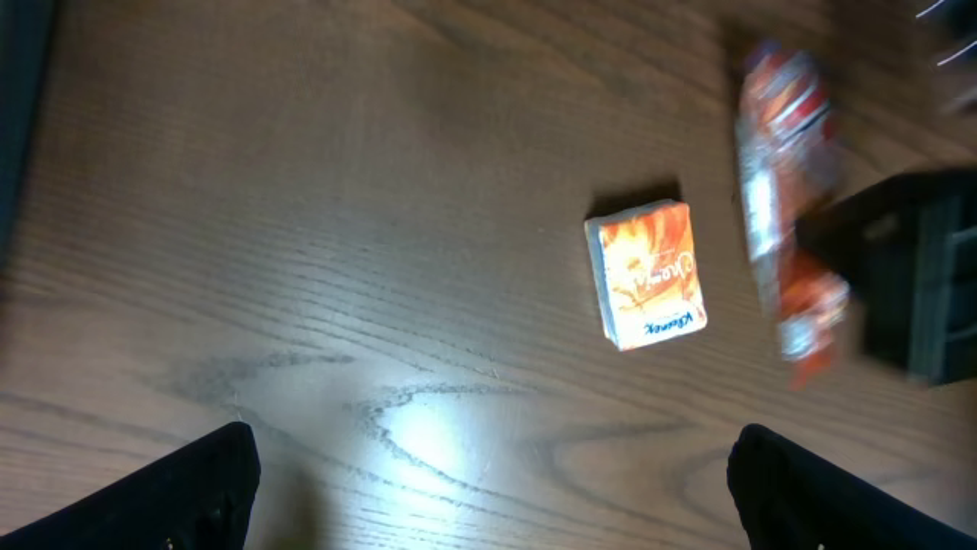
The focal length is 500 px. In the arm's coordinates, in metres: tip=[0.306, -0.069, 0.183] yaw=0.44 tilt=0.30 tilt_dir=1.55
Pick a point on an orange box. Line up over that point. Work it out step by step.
Orange box: at (638, 239)
Spot straight below the gripper: (445, 271)
Gap right in the picture ≈ 0.099 m
Gap up in the picture ≈ 0.021 m
Picture right, in the arm's axes = (cos(yaw), sin(yaw)) = (cos(0.44), sin(0.44)) = (0.905, 0.426)
Picture up, in the arm's axes = (-sin(yaw), cos(yaw)) = (-0.426, 0.905)
Move = gap right · picture right + gap up · picture up = 0.099 · (0.905, 0.426) + 0.021 · (-0.426, 0.905) = (0.081, 0.061) m
Target = tip + move = (0.306, -0.069) + (0.081, 0.061) = (0.387, -0.008) m
Distance to move = √(0.081² + 0.061²) = 0.101 m
Lined up before moving (within 0.02 m)? 0.101 ≥ 0.02, so no
